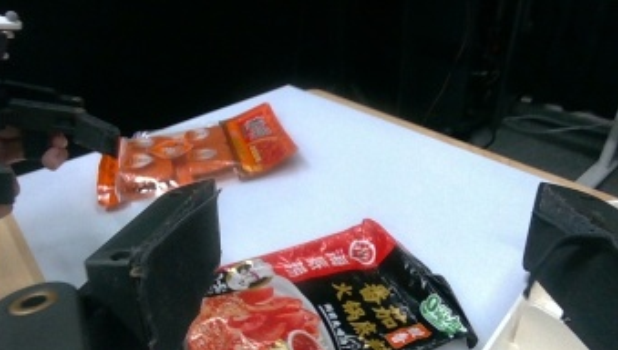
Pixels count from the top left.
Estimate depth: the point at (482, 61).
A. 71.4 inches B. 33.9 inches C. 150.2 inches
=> A
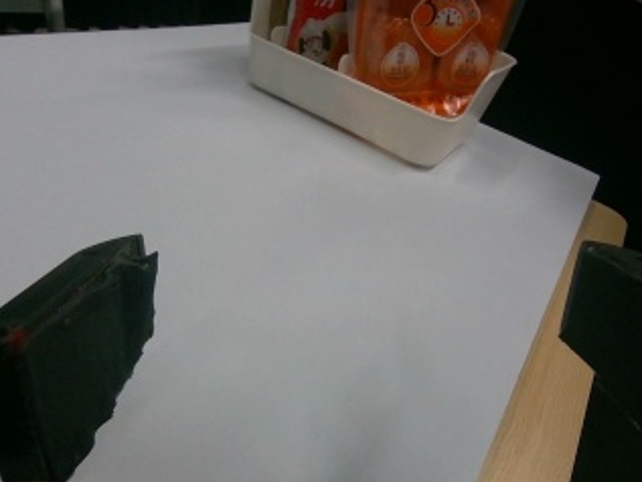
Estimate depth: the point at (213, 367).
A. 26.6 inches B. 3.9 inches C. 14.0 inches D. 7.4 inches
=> D
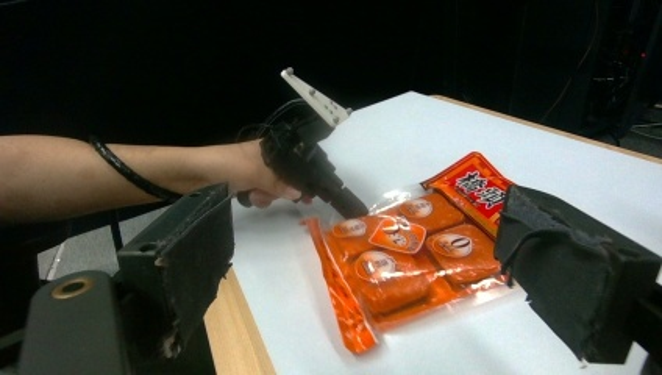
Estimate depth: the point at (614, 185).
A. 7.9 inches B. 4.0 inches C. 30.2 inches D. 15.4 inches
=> D
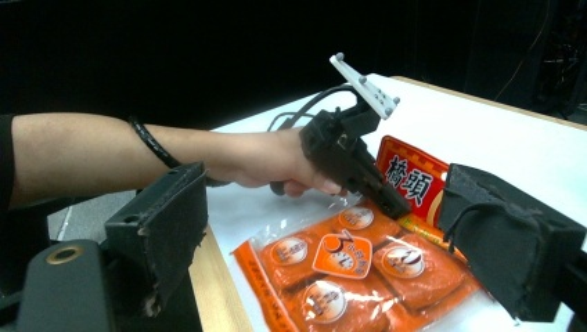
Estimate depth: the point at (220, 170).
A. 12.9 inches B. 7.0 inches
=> A
